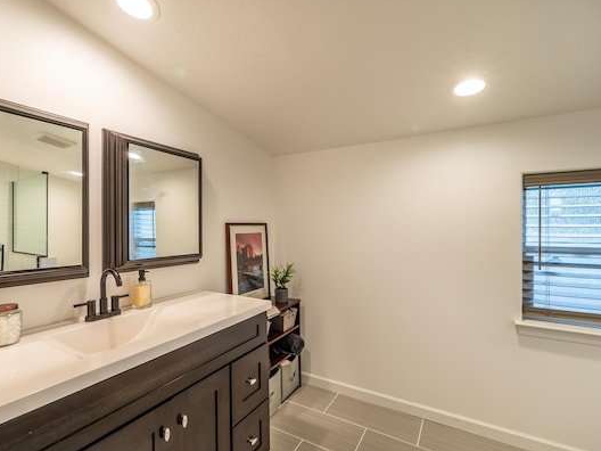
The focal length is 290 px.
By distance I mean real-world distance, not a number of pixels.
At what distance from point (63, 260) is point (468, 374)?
2.57 metres

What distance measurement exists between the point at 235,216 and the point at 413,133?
1.51 meters

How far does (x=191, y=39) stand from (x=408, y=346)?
2.47m

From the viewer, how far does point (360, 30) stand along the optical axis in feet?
4.44

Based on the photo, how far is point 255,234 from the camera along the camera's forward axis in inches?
99.4

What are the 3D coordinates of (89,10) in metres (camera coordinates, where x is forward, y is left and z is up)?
(1.30, 0.98, 0.99)

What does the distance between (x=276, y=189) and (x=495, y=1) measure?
2.00m

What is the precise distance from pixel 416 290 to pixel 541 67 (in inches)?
59.3

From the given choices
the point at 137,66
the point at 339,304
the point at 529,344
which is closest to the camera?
the point at 137,66

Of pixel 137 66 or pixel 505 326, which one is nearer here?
pixel 137 66

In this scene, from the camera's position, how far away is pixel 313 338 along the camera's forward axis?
266cm

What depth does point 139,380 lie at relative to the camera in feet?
3.22

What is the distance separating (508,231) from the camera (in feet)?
6.56

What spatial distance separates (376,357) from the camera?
2.40 metres

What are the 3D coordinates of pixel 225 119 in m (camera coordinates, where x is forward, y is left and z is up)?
(2.20, 0.58, 0.81)

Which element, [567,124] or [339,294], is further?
[339,294]

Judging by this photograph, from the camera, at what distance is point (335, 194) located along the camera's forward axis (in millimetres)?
2573

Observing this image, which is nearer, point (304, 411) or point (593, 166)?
point (593, 166)

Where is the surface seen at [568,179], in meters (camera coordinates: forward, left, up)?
(1.92, -1.65, 0.28)

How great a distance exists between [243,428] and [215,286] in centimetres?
95

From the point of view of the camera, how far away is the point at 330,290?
2.59m

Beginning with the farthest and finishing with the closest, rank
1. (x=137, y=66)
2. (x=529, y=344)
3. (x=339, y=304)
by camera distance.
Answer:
(x=339, y=304) > (x=529, y=344) > (x=137, y=66)

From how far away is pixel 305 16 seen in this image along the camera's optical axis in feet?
4.27
